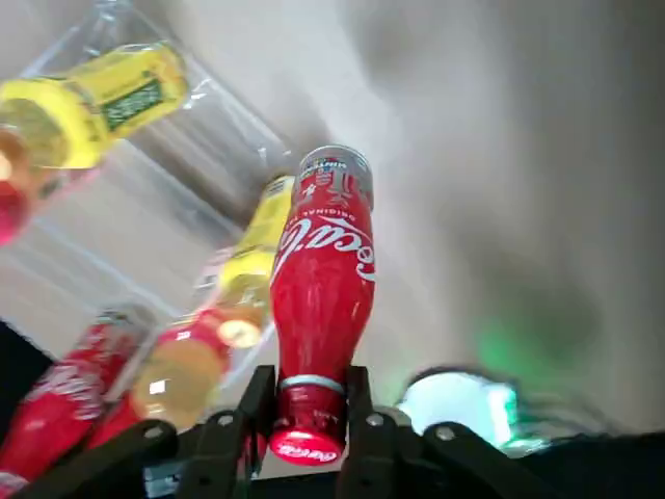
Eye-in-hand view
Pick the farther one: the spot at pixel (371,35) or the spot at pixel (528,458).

the spot at pixel (528,458)

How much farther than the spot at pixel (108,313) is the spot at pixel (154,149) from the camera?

approximately 0.072 m

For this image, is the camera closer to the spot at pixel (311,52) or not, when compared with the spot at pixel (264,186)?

yes

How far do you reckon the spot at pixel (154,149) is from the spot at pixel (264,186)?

approximately 0.136 m

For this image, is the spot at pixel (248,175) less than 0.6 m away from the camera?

yes

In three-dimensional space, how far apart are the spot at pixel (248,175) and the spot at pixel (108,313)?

approximately 0.211 m

